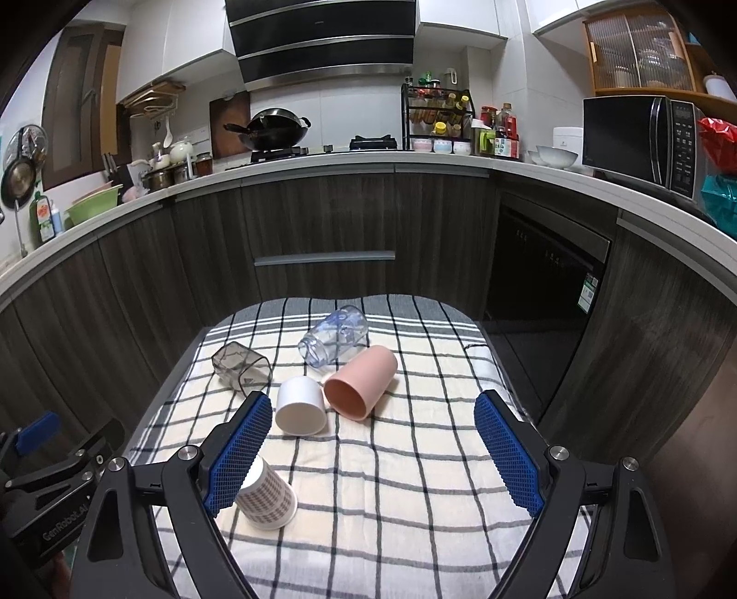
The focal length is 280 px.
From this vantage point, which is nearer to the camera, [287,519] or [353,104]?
[287,519]

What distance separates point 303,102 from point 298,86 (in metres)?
0.11

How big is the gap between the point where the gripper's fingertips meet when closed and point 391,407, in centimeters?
30.2

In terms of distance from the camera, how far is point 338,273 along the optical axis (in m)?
1.16

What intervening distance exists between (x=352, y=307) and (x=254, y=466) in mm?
347

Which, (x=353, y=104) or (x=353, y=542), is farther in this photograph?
(x=353, y=104)

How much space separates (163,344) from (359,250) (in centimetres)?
94.1

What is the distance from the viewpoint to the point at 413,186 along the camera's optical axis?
0.97m

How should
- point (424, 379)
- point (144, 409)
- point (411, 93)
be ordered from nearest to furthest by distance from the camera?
point (424, 379) < point (144, 409) < point (411, 93)

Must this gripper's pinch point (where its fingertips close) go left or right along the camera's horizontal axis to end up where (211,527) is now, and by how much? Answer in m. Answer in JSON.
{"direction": "left", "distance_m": 0.038}

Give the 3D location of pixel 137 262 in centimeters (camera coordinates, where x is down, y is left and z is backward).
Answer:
(-21.3, 90.2, -81.2)

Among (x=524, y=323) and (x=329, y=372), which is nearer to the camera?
(x=329, y=372)

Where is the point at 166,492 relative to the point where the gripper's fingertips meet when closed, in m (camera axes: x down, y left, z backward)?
(0.011, 0.056, 0.079)

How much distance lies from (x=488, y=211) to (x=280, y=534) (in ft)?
3.79

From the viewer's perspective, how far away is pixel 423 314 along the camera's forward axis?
0.63 meters

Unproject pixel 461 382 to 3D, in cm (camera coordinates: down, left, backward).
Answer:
(10.8, -15.2, -44.9)

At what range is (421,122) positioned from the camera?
1241 mm

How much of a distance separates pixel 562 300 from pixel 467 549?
0.63 m

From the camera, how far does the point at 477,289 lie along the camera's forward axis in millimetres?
1184

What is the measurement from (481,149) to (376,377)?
111.0 centimetres

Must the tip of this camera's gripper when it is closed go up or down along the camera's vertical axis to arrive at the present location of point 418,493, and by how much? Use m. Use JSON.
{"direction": "down", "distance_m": 0.175}

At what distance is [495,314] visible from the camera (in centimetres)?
110.1

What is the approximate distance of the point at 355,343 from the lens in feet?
1.70

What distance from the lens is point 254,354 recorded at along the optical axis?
44.4cm

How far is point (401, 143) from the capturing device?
131.5 cm

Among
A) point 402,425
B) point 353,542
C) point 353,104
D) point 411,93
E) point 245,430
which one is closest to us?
point 245,430

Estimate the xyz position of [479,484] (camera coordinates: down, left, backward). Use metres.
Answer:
(0.208, -0.134, -0.289)
